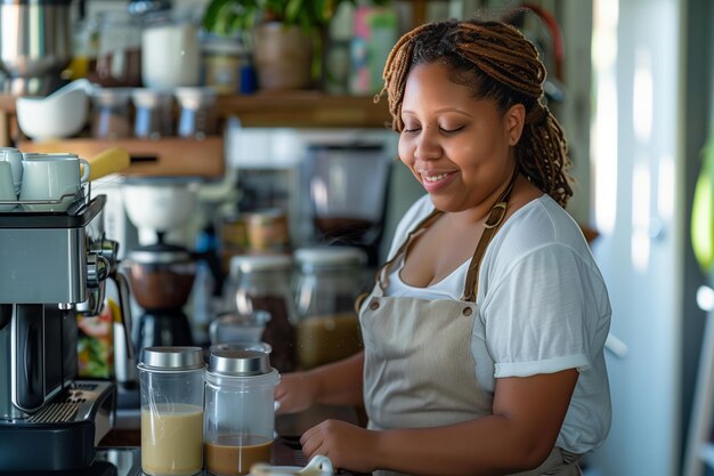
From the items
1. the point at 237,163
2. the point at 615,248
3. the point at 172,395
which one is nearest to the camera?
the point at 172,395

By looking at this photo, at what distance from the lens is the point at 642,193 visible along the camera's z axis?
10.7ft

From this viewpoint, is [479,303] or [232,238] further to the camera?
[232,238]

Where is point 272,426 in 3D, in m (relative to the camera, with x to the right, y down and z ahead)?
(-0.09, 0.21, 1.19)

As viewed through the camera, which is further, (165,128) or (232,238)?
(232,238)

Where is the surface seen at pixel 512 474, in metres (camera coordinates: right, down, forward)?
(0.18, 0.27, 1.25)

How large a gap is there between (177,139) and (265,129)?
1144mm

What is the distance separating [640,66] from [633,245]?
551 millimetres

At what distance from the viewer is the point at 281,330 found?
6.90 ft

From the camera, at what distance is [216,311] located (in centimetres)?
255

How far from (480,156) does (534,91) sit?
0.11 metres

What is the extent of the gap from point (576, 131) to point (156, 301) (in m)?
2.03

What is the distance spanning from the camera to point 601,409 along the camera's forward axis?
130 centimetres

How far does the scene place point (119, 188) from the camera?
229 centimetres

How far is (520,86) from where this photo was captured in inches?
48.5

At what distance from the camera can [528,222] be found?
1222 mm

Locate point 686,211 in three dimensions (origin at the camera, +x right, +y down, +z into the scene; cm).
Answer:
(89, -7, 291)

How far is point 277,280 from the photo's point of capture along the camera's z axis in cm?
243

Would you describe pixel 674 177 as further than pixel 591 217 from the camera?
No

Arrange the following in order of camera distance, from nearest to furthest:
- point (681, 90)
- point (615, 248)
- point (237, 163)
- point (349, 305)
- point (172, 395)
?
point (172, 395), point (349, 305), point (681, 90), point (615, 248), point (237, 163)

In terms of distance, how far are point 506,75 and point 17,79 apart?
1.39 metres

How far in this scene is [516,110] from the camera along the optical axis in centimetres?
124

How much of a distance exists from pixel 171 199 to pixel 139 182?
3.0 inches
